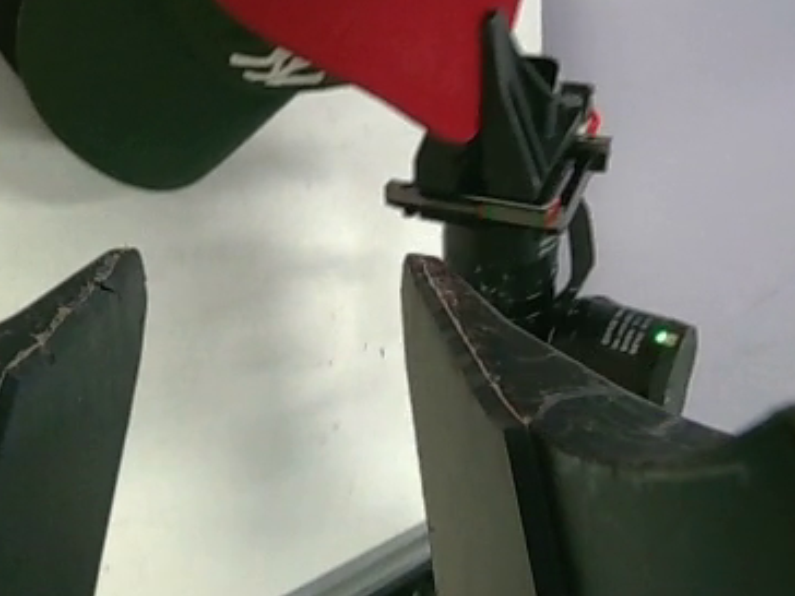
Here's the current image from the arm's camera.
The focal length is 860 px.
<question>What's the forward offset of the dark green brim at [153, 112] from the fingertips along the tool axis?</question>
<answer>Roughly 182 millimetres.</answer>
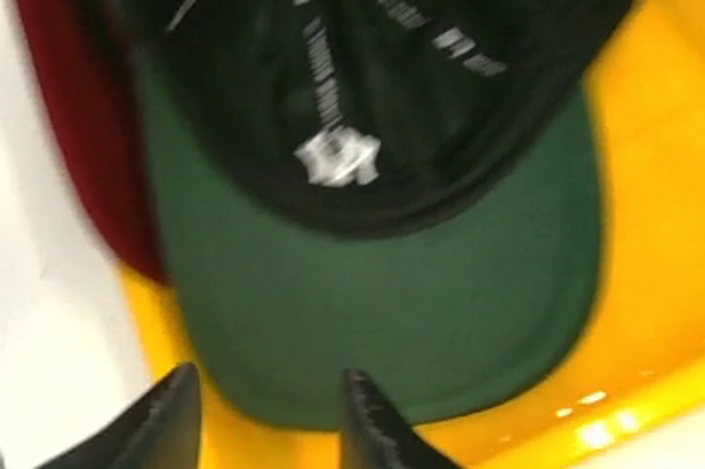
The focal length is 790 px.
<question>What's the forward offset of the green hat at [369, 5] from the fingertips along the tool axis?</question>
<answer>Roughly 228 millimetres.</answer>
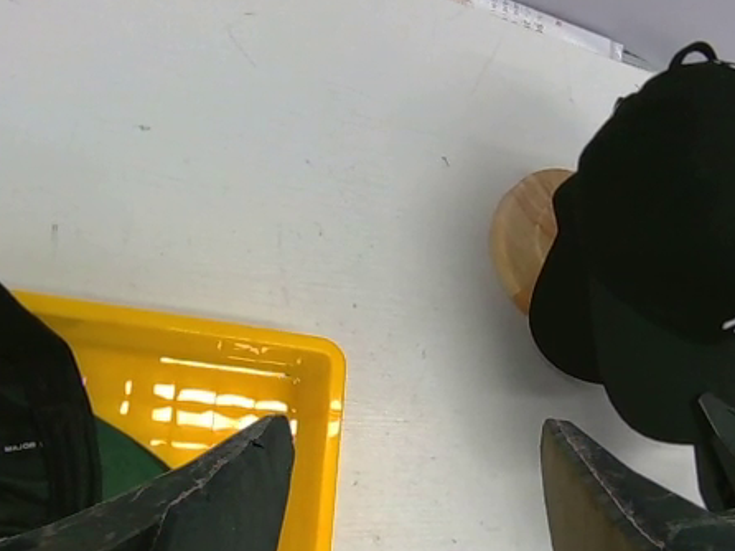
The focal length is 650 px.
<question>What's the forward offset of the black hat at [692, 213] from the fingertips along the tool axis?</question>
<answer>Roughly 246 millimetres.</answer>
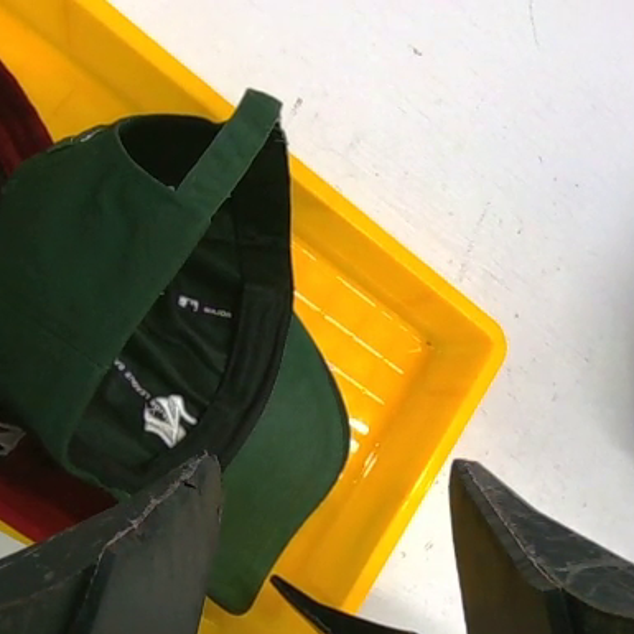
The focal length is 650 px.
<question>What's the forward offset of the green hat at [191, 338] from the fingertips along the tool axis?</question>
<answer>Roughly 190 millimetres.</answer>
